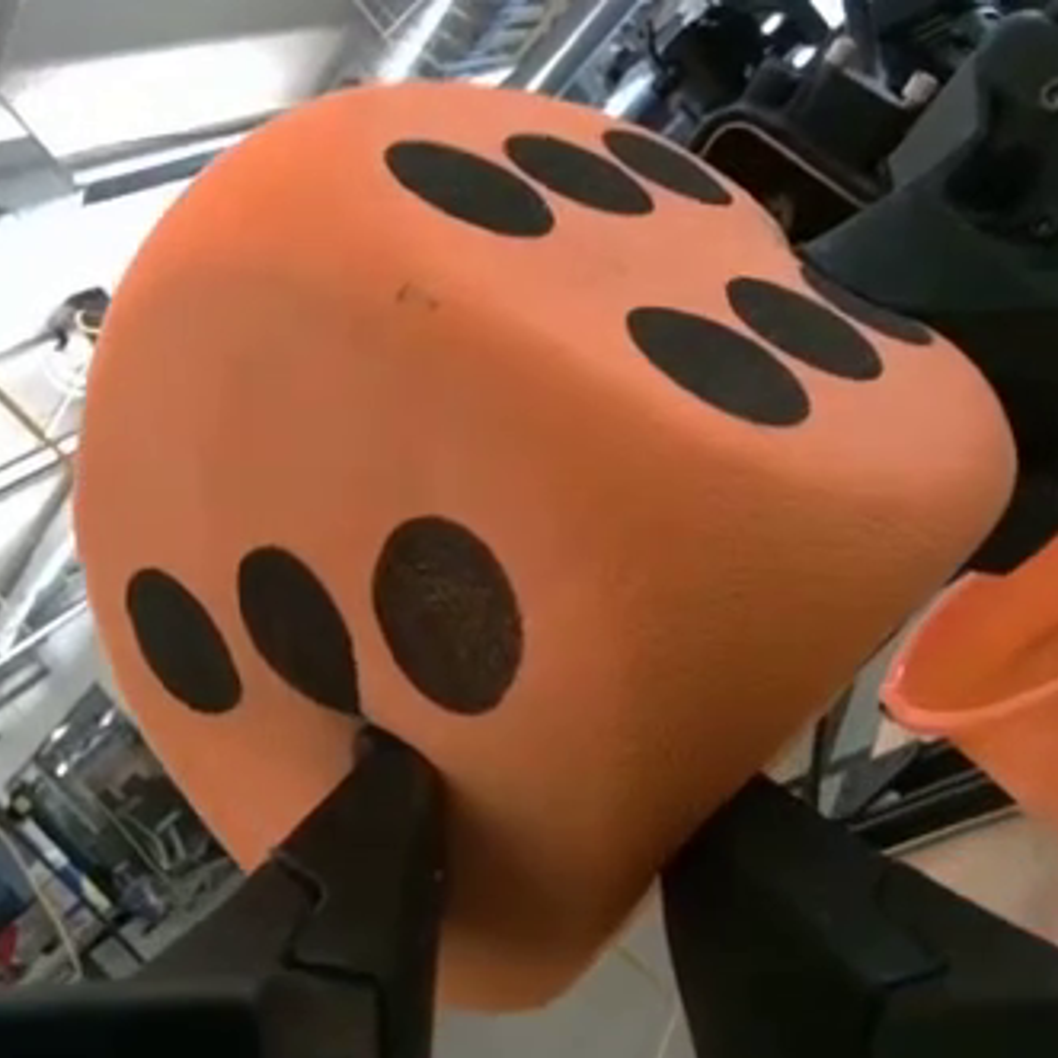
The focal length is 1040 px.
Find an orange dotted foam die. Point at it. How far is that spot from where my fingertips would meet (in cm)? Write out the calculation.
Where the fingertips would meet: at (548, 767), depth: about 11.0 cm
Orange dotted foam die: at (541, 477), depth: about 7.9 cm
Ahead = object depth - fingertip depth = 7.9 - 11.0 = -3.1 cm
Right of the fingertips: about -0.3 cm
Down from the fingertips: about -2.7 cm
Total distance = sqrt(ahead^2 + right^2 + down^2) = sqrt((-3.1)^2 + (-0.3)^2 + (-2.7)^2) = 4.1 cm
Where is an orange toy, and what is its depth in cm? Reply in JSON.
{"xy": [995, 666], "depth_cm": 47.0}
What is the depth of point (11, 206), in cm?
323.6
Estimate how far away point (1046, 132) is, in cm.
14.4
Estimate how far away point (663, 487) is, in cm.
7.6
